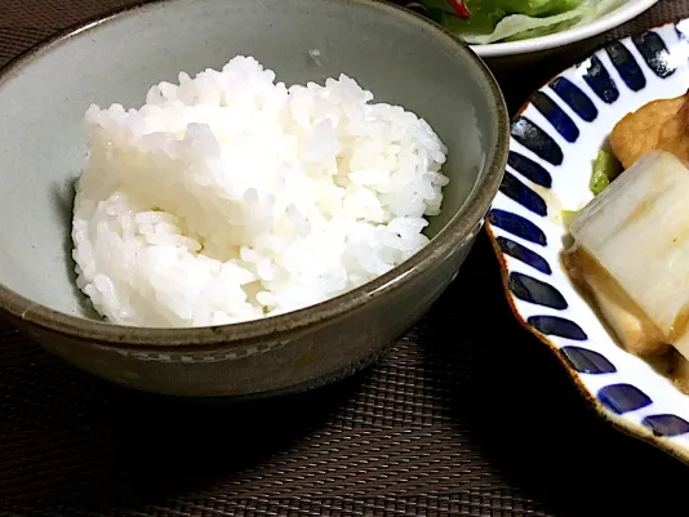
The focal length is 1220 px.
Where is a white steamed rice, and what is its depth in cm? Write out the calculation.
Position in the image: (247, 196)
Opposite edges: (74, 230), (443, 160)
Span in pixels = sqrt((443 - 74)^2 + (230 - 160)^2) = 376 px
Physical span ≈ 8.7 cm
Depth = focal length * physical span / span in pixels = 1220 * 8.7 / 376 = 28.2 cm
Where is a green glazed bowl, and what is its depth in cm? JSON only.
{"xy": [119, 65], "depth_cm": 30.9}
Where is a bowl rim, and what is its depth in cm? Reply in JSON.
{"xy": [208, 331], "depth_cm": 23.6}
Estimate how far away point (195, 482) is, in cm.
28.2
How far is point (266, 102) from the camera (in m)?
0.304
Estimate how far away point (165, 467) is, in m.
0.284
